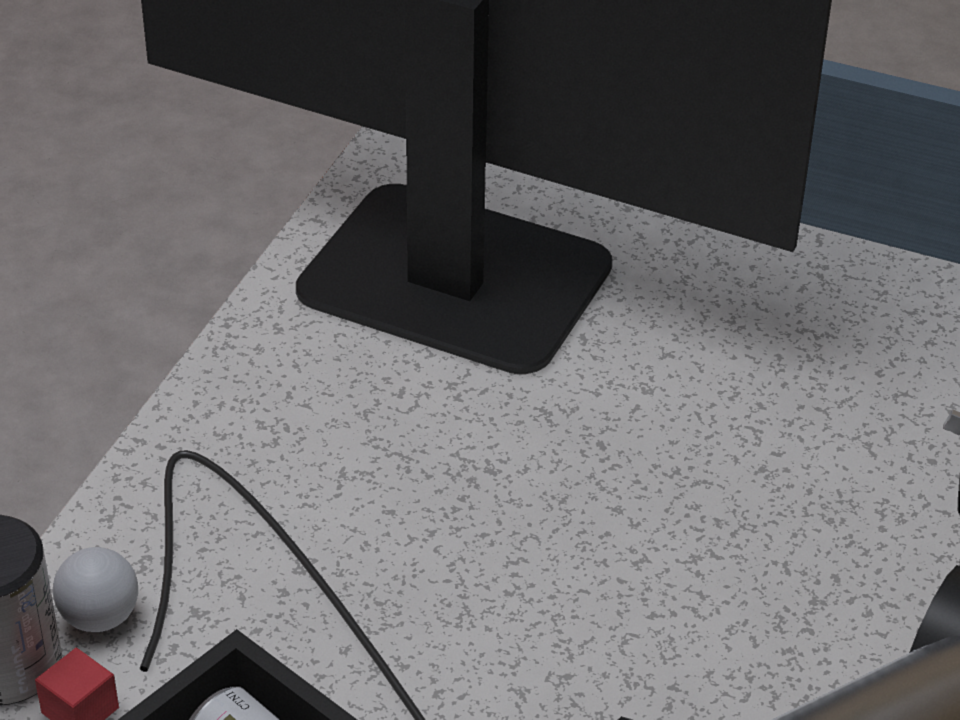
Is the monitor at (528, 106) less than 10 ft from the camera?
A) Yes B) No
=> A) Yes
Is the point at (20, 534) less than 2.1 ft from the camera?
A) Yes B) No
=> B) No
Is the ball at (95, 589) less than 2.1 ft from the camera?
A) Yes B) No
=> B) No
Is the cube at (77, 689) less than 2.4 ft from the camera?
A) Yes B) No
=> B) No
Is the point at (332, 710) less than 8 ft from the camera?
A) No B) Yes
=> B) Yes
